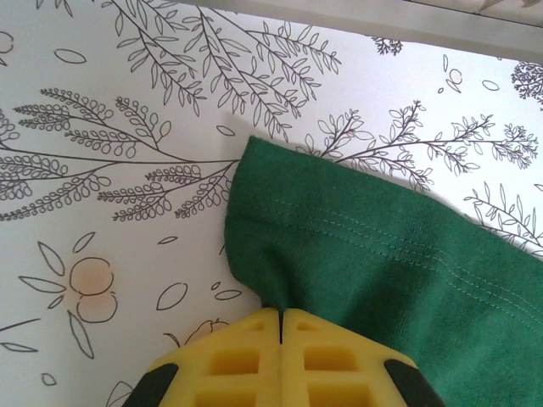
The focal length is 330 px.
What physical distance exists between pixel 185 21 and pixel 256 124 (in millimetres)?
39

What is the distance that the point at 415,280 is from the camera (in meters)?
0.10

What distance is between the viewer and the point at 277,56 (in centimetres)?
10.8

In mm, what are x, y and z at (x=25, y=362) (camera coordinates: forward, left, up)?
(81, 62, -39)

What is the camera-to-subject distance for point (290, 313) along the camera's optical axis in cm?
8.5

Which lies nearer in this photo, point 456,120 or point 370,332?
point 370,332

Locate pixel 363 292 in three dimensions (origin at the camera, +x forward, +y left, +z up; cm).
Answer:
(10.3, -2.8, -2.8)

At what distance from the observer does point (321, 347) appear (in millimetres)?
70

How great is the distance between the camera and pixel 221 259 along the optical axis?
0.314 ft

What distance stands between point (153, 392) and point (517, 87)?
0.534 ft

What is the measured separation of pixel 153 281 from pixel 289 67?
7.9 cm

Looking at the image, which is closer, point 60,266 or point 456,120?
point 60,266

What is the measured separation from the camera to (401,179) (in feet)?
0.37

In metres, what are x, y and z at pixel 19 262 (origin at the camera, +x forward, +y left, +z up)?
(0.083, 0.065, -0.015)

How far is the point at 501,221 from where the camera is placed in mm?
123

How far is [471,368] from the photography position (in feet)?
0.35

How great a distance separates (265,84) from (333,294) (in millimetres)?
69

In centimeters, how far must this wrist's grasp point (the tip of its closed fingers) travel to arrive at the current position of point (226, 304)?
1.7

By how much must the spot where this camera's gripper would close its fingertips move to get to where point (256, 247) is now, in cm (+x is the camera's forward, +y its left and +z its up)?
(0.4, 0.7, 2.2)

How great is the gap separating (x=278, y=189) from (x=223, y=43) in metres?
0.05

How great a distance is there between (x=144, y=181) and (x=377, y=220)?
7.2 cm

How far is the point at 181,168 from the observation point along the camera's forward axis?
0.315 feet

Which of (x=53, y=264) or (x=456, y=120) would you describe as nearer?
(x=53, y=264)

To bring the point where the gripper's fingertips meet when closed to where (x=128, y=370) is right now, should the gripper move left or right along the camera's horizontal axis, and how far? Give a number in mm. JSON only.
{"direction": "left", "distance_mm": 40}

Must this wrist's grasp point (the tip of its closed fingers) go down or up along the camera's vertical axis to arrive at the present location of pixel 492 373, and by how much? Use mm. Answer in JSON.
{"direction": "down", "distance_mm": 23}
